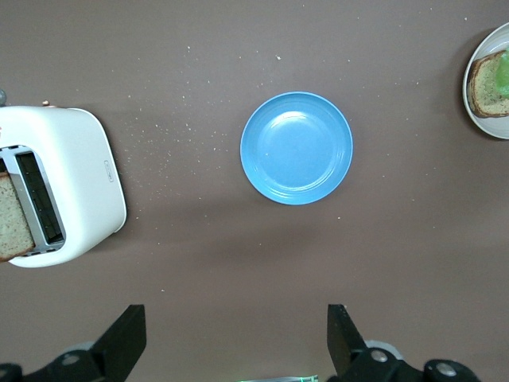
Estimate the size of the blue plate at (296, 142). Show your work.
Real size ~ 19.5 cm
Opposite edges: (296, 92), (296, 204)
Size in the image = 204 - 92 = 112 px
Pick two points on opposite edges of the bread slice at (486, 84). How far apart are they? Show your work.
Real size ~ 10.3 cm
Opposite edges: (485, 56), (489, 117)
Size in the image = sqrt((489 - 485)**2 + (117 - 56)**2) = 61 px
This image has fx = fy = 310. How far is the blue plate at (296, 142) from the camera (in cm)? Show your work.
Depth = focal length * real size / size in the image = 310 * 19.5 / 112 = 54.0 cm
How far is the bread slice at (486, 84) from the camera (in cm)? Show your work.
Depth = focal length * real size / size in the image = 310 * 10.3 / 61 = 52.3 cm
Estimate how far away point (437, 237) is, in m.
0.606
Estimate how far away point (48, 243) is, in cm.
43.0
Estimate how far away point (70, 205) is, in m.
0.417
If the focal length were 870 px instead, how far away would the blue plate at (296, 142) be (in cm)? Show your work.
Depth = focal length * real size / size in the image = 870 * 19.5 / 112 = 151.5 cm
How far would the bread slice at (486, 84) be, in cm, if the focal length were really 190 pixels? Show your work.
Depth = focal length * real size / size in the image = 190 * 10.3 / 61 = 32.1 cm
